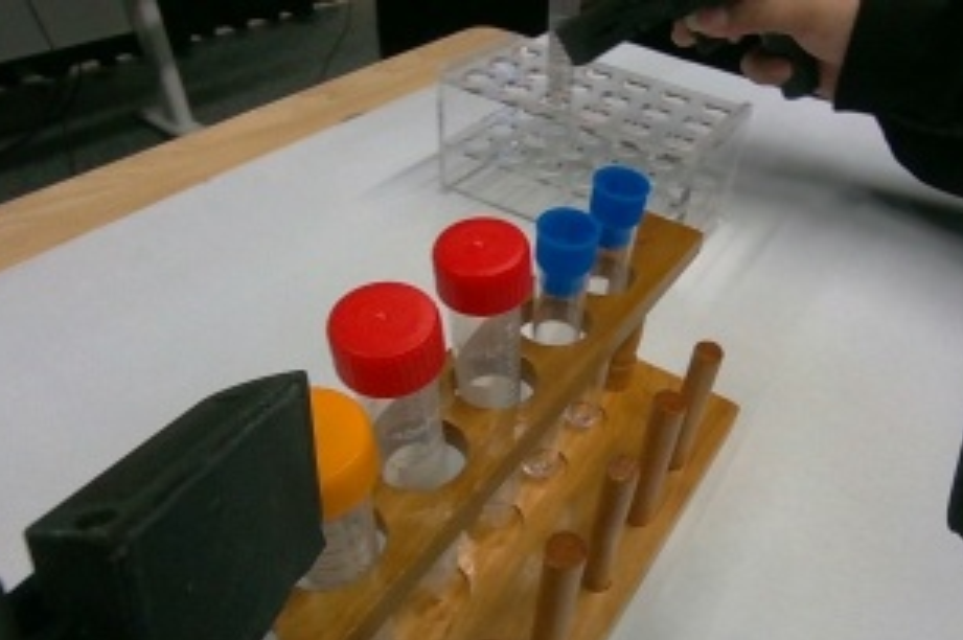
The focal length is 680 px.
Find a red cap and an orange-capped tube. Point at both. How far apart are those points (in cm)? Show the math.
Red cap: pixel (384, 321), depth ≈ 12.4 cm
Orange-capped tube: pixel (343, 425), depth ≈ 11.3 cm
Offset across the image ≈ 1.8 cm
Depth offset = 12.4 - 11.3 = 1.1 cm
Total distance = sqrt(offset across the image^2 + depth offset^2) = sqrt(1.8^2 + 1.1^2) = 2.1 cm
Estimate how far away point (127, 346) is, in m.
0.298
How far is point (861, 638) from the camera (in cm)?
22.9
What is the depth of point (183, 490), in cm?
6.0
